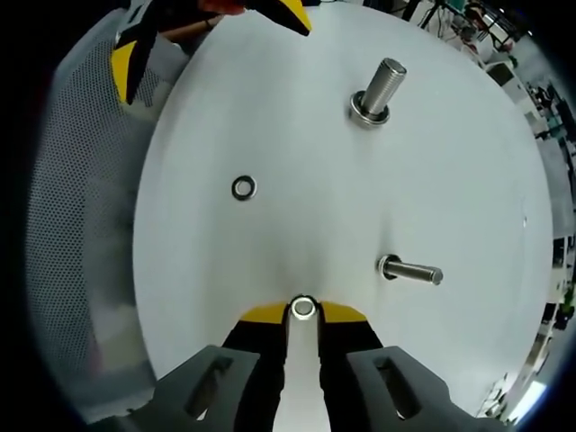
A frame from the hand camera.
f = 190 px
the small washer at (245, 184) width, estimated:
0.7 inches.
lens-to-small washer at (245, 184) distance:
5.4 inches.
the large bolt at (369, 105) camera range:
4.9 inches.
